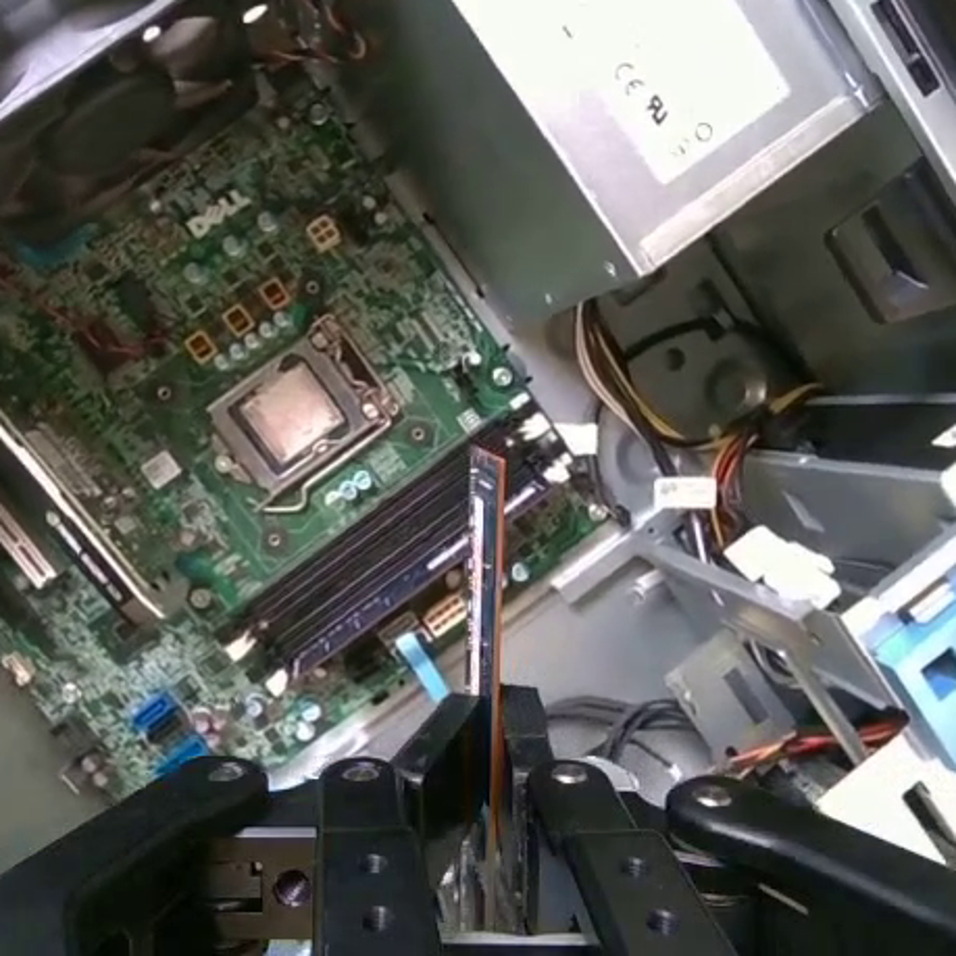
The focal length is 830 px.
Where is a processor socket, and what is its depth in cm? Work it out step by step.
Location: (317, 403)
Edges: (243, 467), (369, 365)
Size in the image = sqrt((369 - 243)^2 + (467 - 365)^2) = 162 px
Actual size: about 6.7 cm
Depth = focal length * actual size / size in the image = 830 * 6.7 / 162 = 34.3 cm
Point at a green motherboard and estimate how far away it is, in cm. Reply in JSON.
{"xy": [248, 357], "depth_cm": 34.1}
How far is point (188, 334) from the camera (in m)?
0.338
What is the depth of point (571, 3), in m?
0.204
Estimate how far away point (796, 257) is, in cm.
31.7
